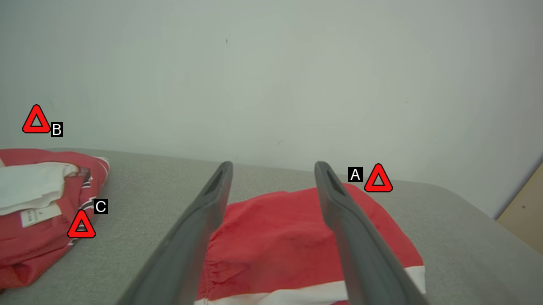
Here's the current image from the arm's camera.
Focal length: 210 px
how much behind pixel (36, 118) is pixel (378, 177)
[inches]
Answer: 10.0
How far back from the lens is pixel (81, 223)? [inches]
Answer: 8.5
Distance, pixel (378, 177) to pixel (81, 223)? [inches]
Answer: 30.7
